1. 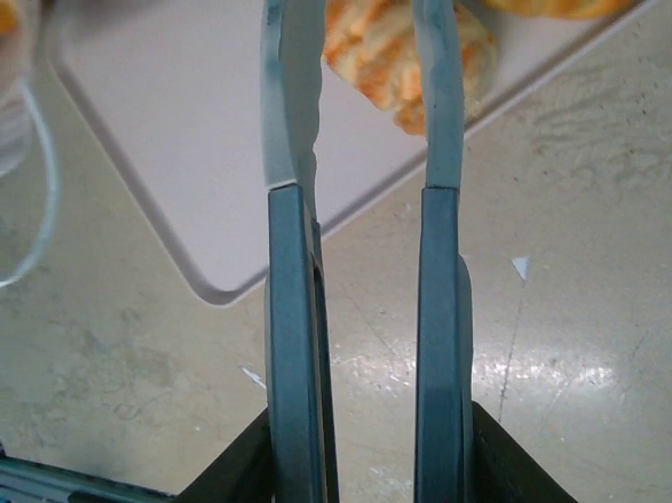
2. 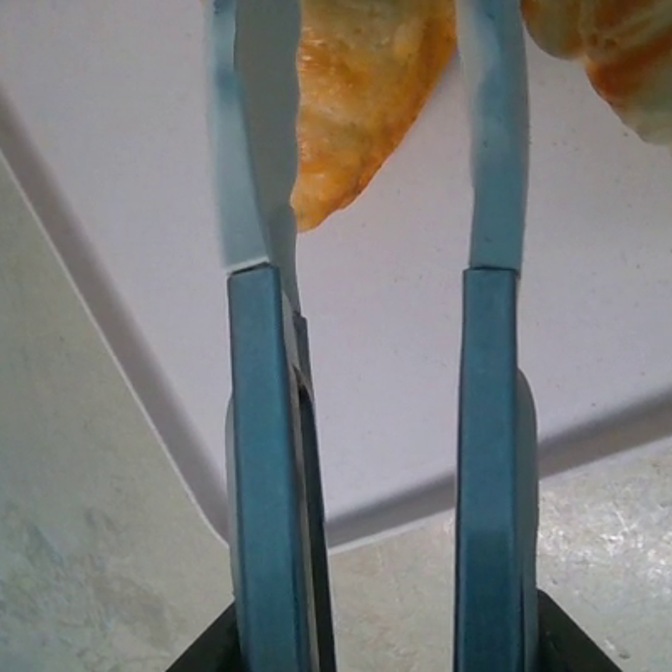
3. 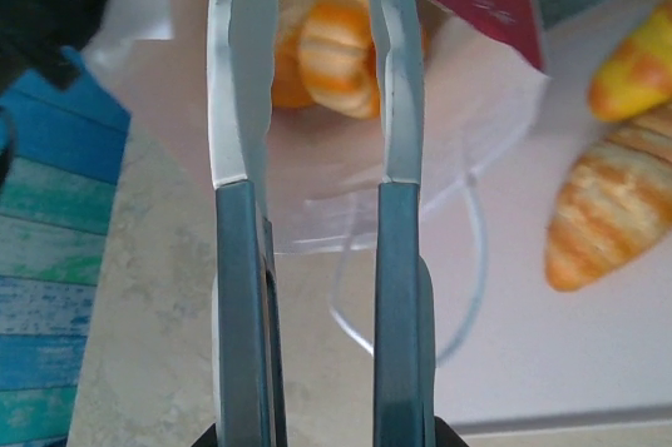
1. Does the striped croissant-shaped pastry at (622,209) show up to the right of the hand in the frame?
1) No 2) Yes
2
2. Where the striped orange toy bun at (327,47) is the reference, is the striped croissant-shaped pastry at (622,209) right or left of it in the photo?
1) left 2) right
2
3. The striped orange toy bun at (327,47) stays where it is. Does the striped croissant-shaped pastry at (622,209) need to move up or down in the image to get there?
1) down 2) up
2
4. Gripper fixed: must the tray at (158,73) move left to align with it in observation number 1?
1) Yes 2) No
2
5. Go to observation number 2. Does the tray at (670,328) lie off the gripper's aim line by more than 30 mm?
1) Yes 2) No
1
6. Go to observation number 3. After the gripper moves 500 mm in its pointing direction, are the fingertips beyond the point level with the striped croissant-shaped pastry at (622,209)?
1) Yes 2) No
1
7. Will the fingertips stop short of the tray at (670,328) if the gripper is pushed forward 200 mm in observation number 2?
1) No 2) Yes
1
